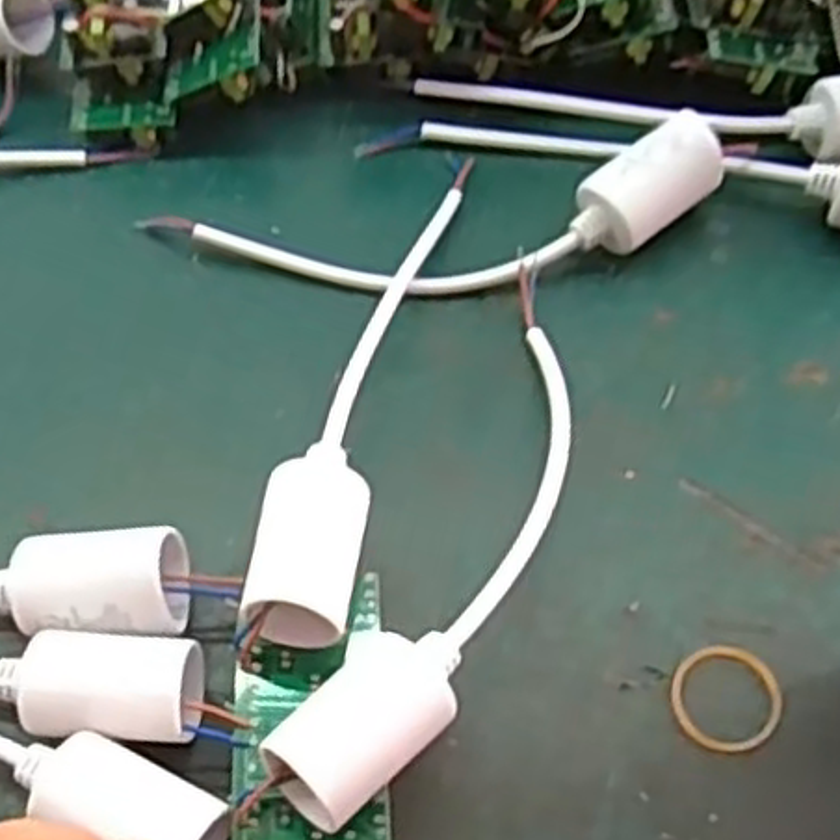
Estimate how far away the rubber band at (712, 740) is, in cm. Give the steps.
Opposite edges: (668, 700), (784, 700)
Real span: about 3.1 cm
Apparent span = 784 - 668 = 116 px
Focal length: about 1180 px
Depth = focal length * real span / apparent span = 1180 * 3.1 / 116 = 31.5 cm
